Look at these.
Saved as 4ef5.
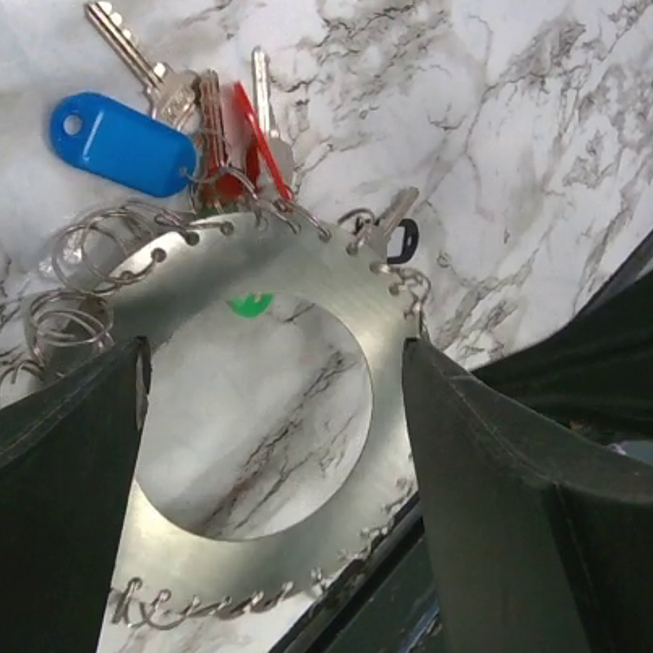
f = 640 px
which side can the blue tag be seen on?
left
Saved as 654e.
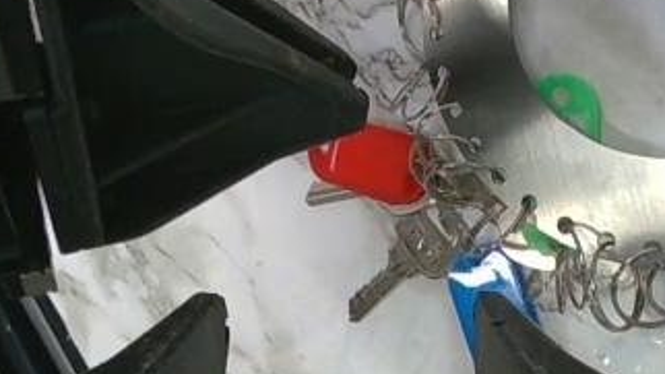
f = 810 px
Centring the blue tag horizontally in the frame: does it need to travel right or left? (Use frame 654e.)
left
